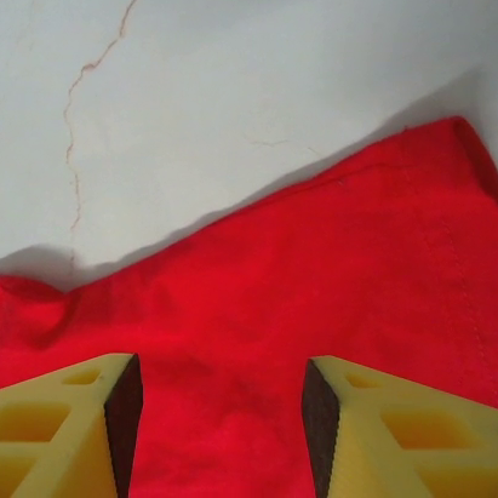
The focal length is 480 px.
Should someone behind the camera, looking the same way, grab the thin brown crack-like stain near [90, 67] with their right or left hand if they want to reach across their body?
right
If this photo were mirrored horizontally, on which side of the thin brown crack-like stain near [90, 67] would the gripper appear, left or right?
left
